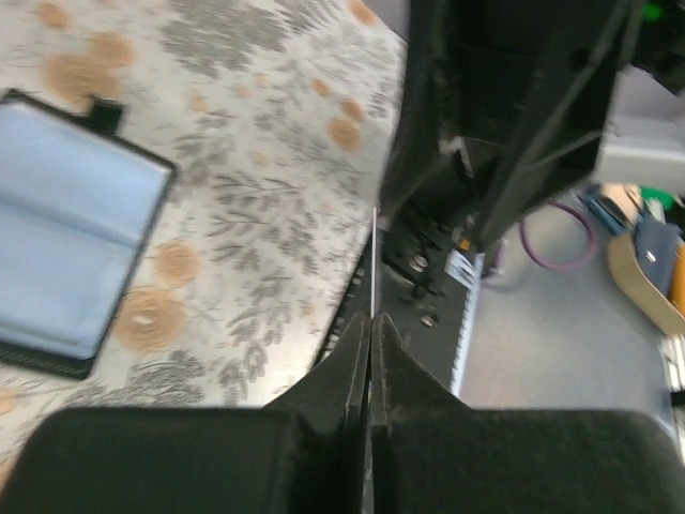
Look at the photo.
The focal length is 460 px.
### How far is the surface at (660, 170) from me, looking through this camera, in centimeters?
about 40.2 cm

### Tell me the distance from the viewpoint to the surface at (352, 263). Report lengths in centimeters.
about 39.2 cm

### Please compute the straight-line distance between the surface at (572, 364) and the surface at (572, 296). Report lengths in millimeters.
about 103 mm

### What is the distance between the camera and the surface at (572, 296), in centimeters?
about 57.4 cm

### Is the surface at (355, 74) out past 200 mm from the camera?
yes

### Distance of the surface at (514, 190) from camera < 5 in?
no

